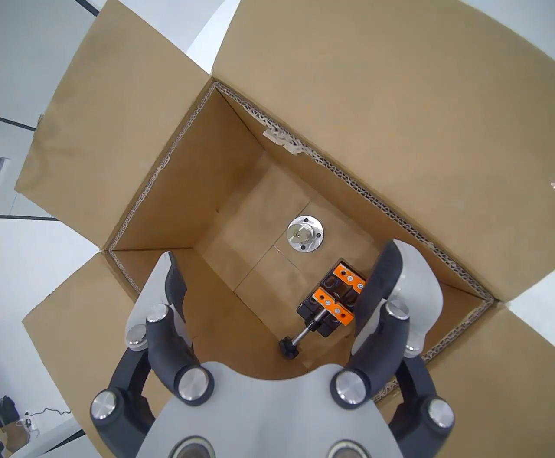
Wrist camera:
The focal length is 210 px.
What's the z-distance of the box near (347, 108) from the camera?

15.0 centimeters.

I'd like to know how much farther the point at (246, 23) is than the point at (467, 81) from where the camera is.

5.6 centimeters.

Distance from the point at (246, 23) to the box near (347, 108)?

12.4 centimeters.

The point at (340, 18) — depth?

13.9 centimeters.

